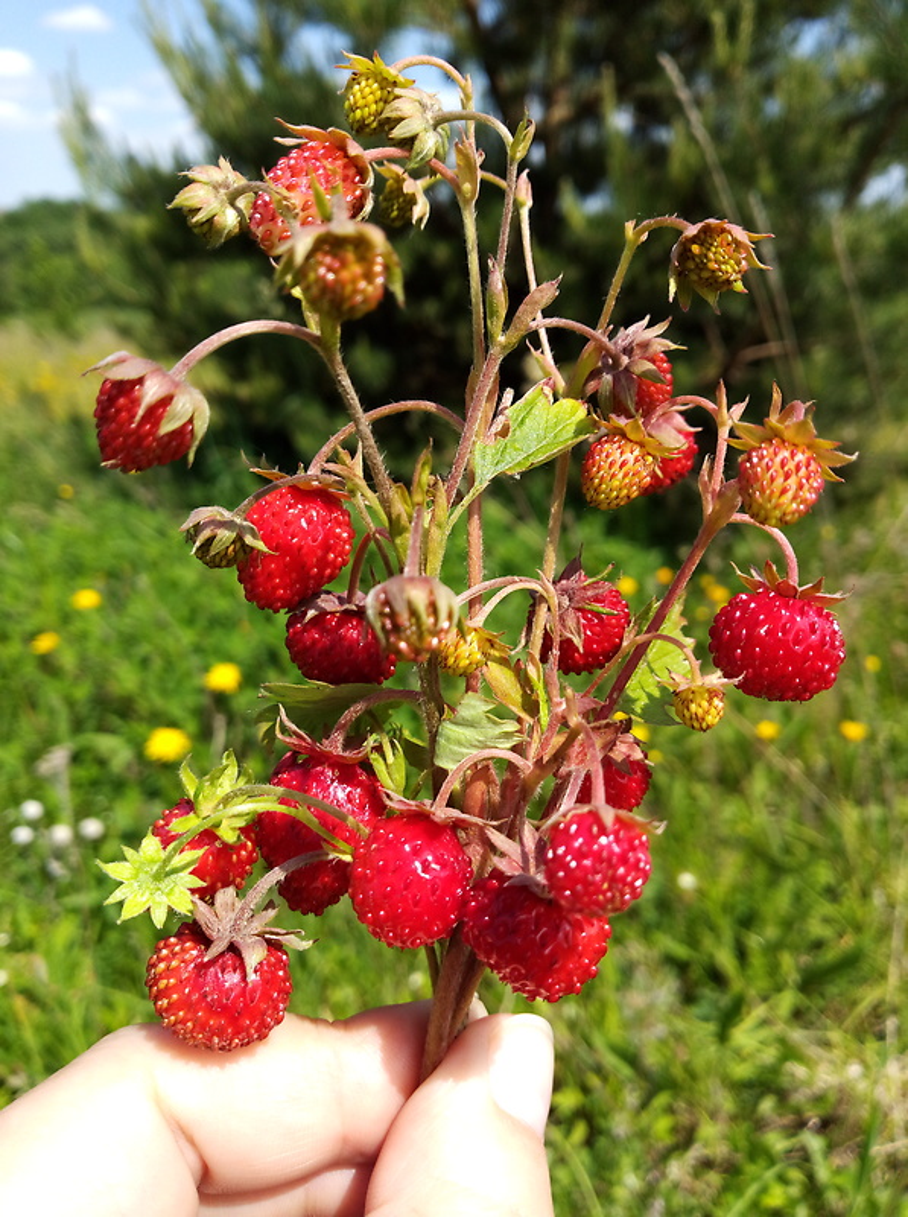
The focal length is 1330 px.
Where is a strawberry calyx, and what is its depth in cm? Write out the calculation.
Location: (793, 434)
Endpoints: (736, 422), (854, 458)
Apparent span = √((854 − 736)² + (458 − 422)²) = 123 px
True span ≈ 1.3 cm
Distance = focal length × true span ÷ apparent span = 1330 × 1.3 ÷ 123 = 14.1 cm
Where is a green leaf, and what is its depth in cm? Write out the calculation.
Location: (318, 703)
Endpoints: (259, 714), (409, 695)
Apparent span = √((409 − 259)² + (714 − 695)²) = 151 px
True span ≈ 1.8 cm
Distance = focal length × true span ÷ apparent span = 1330 × 1.8 ÷ 151 = 15.9 cm
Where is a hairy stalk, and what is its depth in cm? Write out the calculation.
Location: (676, 589)
Endpoints: (603, 714), (736, 486)
Apparent span = √((736 − 603)² + (714 − 486)²) = 264 px
True span ≈ 2.9 cm
Distance = focal length × true span ÷ apparent span = 1330 × 2.9 ÷ 264 = 14.6 cm
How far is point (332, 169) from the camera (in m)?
0.137
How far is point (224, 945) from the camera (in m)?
0.156
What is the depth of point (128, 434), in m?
0.132
